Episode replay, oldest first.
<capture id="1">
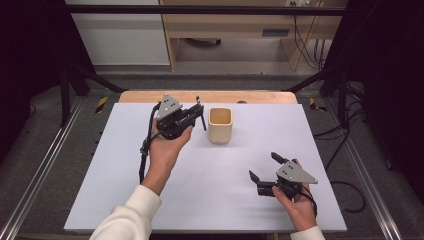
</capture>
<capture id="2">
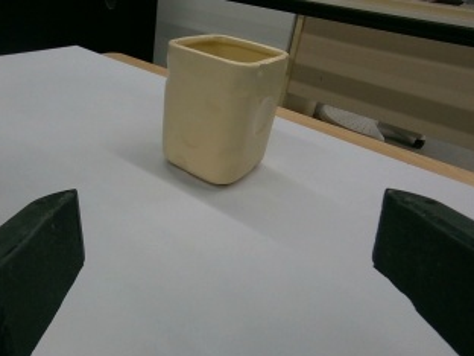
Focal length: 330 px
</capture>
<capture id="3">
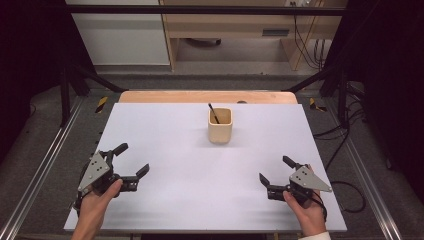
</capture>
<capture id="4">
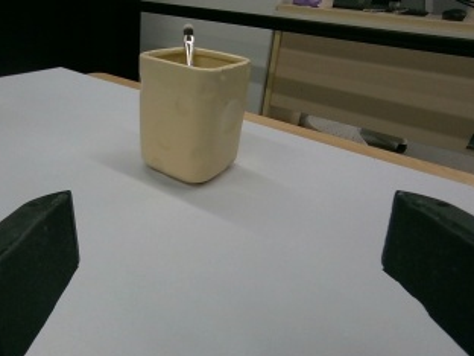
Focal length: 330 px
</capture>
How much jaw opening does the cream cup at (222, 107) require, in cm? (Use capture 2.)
approximately 9.6 centimeters
